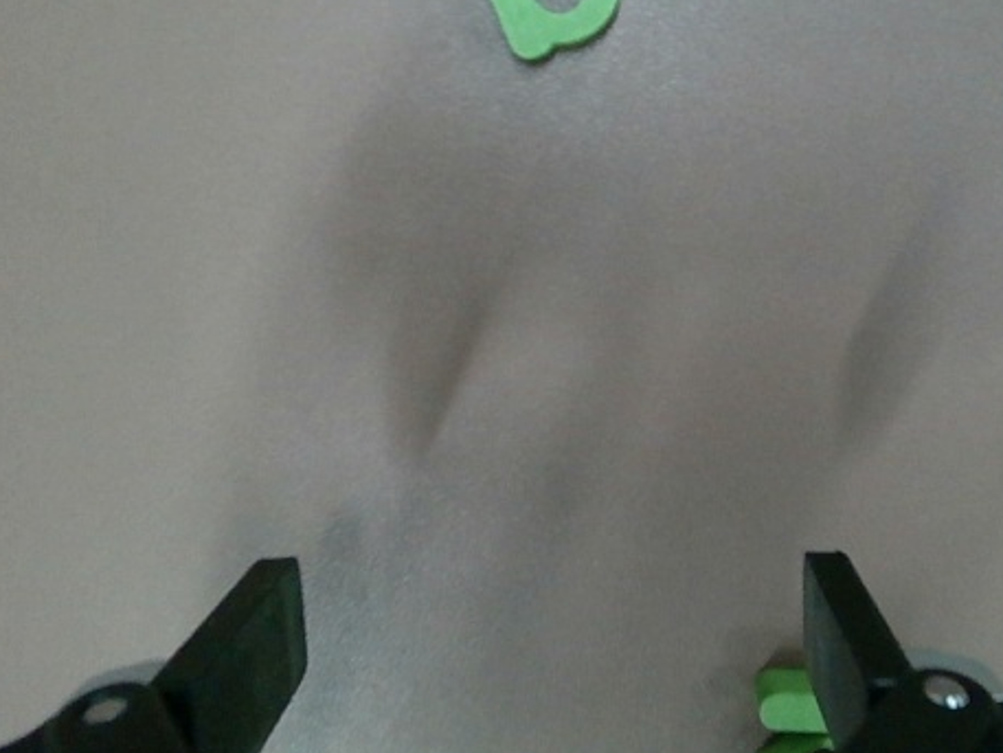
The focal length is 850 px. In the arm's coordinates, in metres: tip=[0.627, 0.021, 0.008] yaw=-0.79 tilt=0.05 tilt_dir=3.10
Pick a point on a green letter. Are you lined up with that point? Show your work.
Green letter: at (791, 727)
Where the gripper would land: (560, 532)
Offset right in the picture ~ 0.048 m
Offset up in the picture ~ -0.041 m
Picture right, in the arm's axes = (cos(yaw), sin(yaw)) = (cos(-0.79), sin(-0.79)) = (0.704, -0.710)
Picture up, in the arm's axes = (-sin(yaw), cos(yaw)) = (0.710, 0.704)
Move = offset right * picture right + offset up * picture up = 0.048 * (0.704, -0.710) + (-0.041) * (0.710, 0.704) = (0.005, -0.063) m
New position = tip + move = (0.627, 0.021) + (0.005, -0.063) = (0.632, -0.042) m
Length of the move = sqrt(0.005**2 + (-0.063)**2) = 0.063 m
Lined up (within 0.02 m)? 0.063 >= 0.02, so no
